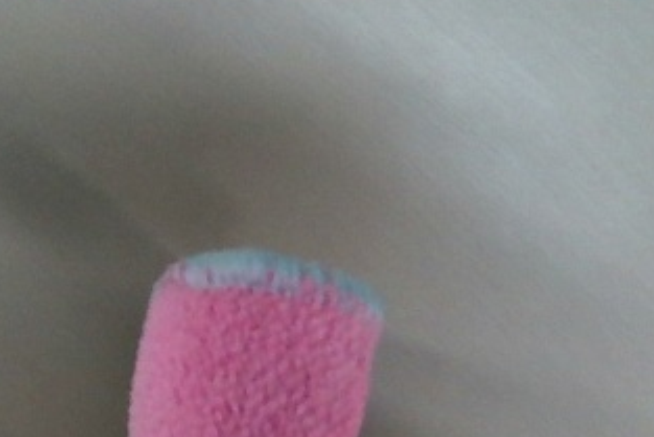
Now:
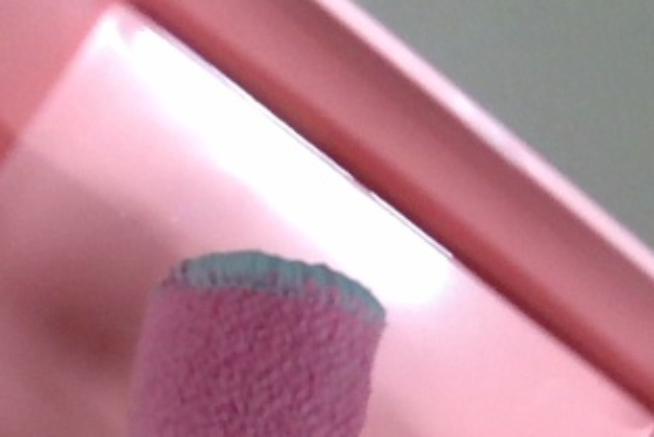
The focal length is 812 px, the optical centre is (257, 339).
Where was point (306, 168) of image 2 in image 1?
out of view
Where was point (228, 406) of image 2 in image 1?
moved
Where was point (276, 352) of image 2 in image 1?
moved
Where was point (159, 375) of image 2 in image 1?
moved
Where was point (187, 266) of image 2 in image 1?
moved
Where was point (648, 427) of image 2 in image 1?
out of view
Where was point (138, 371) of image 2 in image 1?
moved
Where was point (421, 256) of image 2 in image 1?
out of view
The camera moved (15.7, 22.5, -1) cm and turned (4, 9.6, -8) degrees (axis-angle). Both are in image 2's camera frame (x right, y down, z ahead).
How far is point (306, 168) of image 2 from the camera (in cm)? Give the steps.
Same point in image 1: out of view, so can't triangulate
Depth ≈ 24.4 cm
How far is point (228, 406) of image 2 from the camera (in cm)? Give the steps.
Same point in image 1: it moved, so can't triangulate
Depth ≈ 11.2 cm
